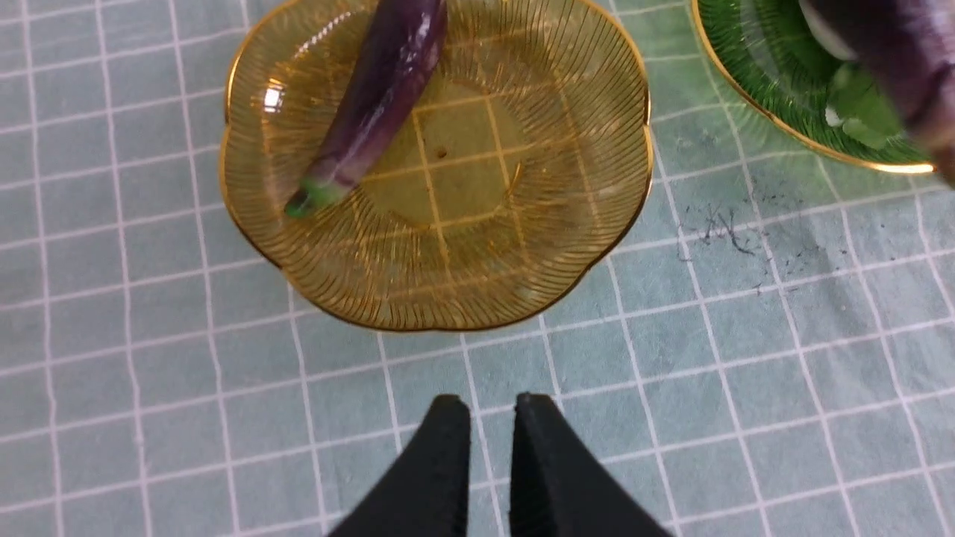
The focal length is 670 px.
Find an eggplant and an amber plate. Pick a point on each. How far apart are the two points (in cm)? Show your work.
Eggplant: pixel (403, 43), depth ≈ 39.1 cm
Amber plate: pixel (498, 198), depth ≈ 41.6 cm
Difference in the image plane ≈ 10.3 cm
Depth difference = 41.6 − 39.1 = 2.5 cm
Straight-line distance = √(difference in the image plane² + depth difference²) = √(10.3² + 2.5²) = 10.6 cm
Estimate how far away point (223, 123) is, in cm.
42.9
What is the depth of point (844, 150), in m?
0.414
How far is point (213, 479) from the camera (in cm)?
37.9
